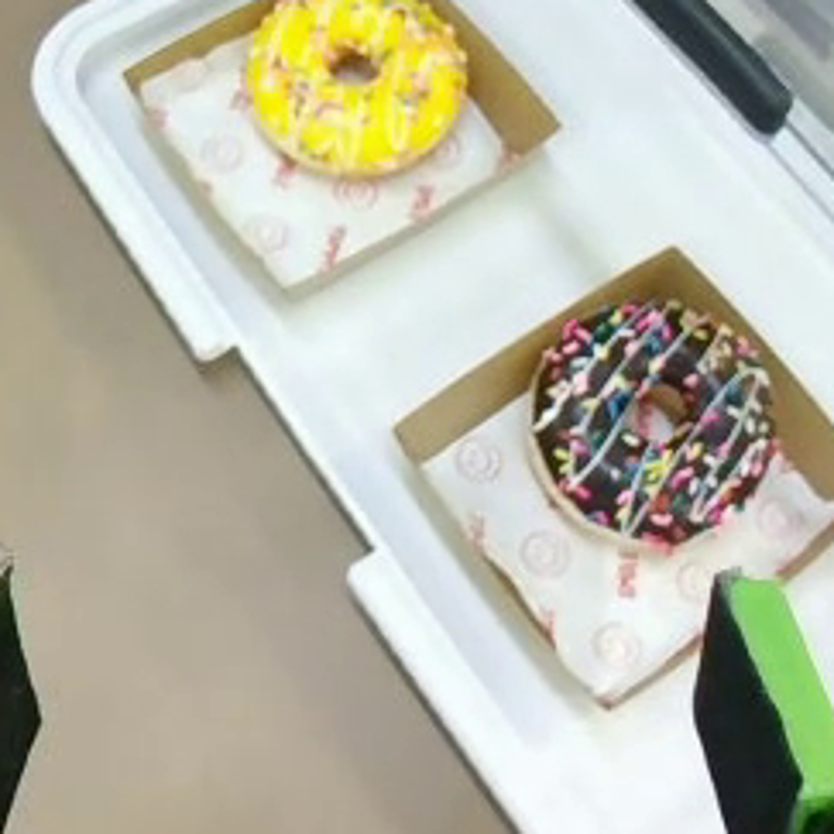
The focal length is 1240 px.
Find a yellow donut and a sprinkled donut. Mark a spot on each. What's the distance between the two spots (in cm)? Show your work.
Yellow donut: at (355, 73), depth ≈ 52.6 cm
Sprinkled donut: at (653, 392), depth ≈ 44.8 cm
Difference across the image ≈ 16.9 cm
Depth difference = 52.6 − 44.8 = 7.8 cm
Distance = √(difference across the image² + depth difference²) = √(16.9² + 7.8²) = 18.6 cm
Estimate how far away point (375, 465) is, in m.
0.461
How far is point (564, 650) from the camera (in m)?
0.429
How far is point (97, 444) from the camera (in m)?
0.480
